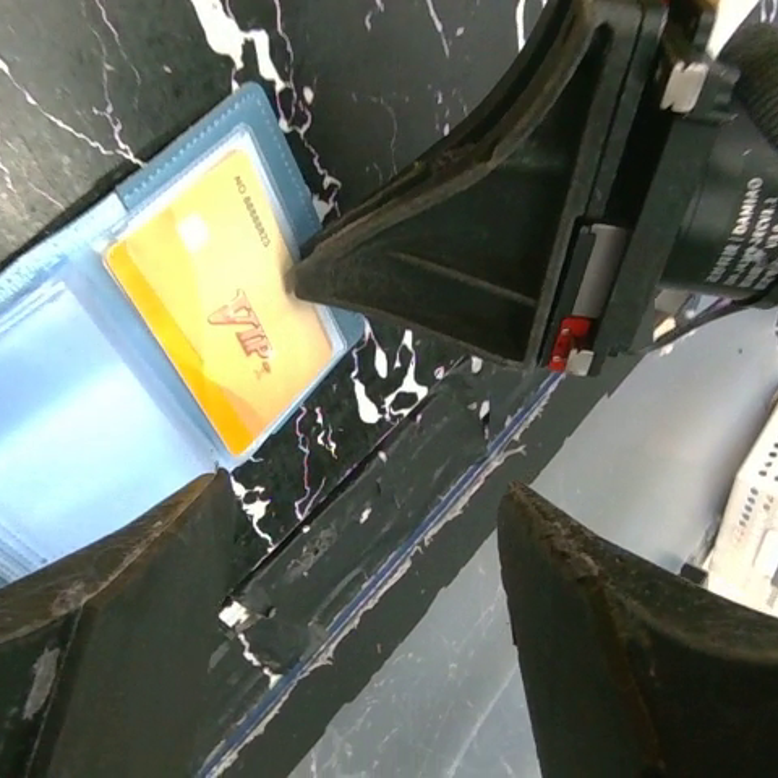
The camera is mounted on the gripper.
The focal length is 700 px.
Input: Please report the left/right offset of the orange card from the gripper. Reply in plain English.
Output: The TCP must translate sideways to align with the orange card, by 4.9 centimetres to the left.
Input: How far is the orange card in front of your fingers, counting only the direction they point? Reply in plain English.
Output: Along the tool axis, the orange card sits beyond the tool tip by 8.1 centimetres.
